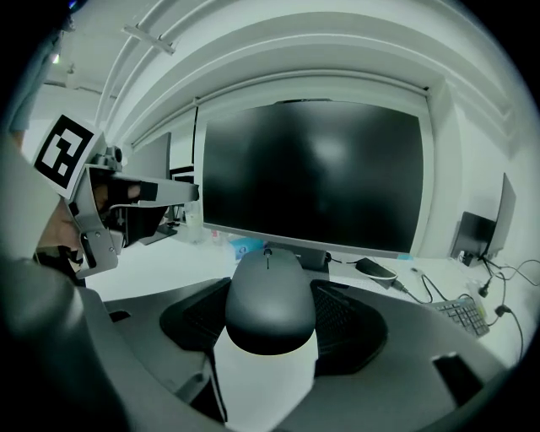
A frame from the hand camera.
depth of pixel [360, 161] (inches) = 7.8
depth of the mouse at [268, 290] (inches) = 2.8
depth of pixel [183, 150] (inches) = 36.0
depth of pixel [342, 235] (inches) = 9.1
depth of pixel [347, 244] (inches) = 9.1
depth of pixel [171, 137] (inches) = 36.8
